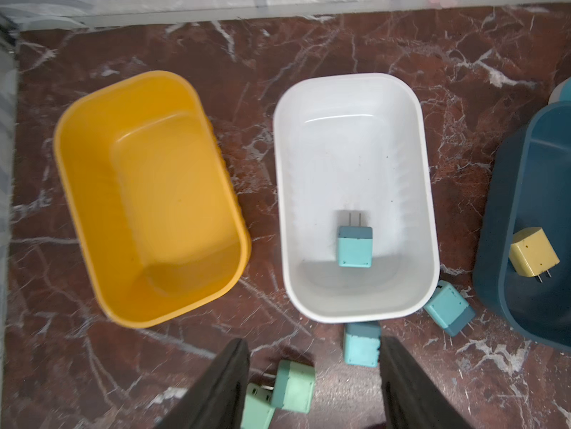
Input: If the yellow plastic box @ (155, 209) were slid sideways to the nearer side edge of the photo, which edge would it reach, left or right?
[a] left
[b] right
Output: a
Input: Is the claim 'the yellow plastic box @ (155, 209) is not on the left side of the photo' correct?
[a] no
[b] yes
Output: a
